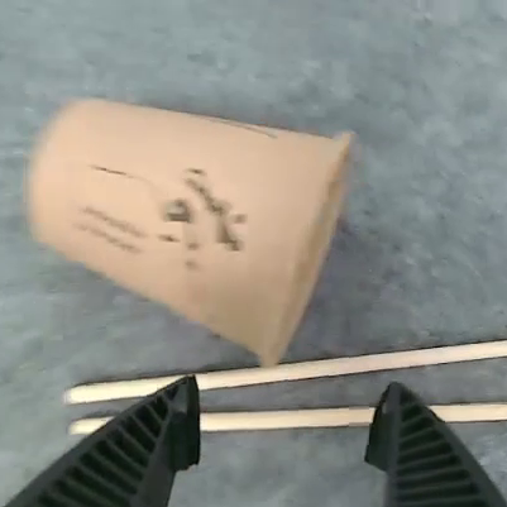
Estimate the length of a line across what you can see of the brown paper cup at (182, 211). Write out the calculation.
Physical size ≈ 6.1 cm
Opposite edges: (169, 306), (196, 115)
Size in pixels = √((196 − 169)² + (306 − 115)²) = 193 px
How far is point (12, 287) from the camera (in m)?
0.217
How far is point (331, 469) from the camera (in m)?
0.203
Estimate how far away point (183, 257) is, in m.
0.167
